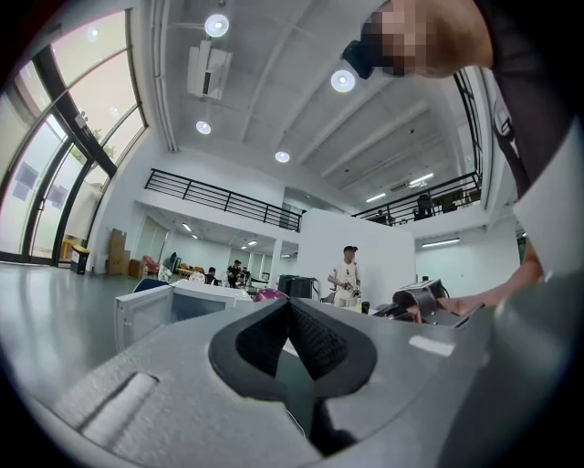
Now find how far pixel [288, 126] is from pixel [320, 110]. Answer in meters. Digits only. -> 1.18
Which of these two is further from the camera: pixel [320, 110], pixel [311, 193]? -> pixel [311, 193]
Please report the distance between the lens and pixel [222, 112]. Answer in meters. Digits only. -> 3.51
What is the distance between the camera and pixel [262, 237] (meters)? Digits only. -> 4.93
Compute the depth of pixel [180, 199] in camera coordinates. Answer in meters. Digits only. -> 3.67
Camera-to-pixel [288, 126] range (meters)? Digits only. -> 3.97
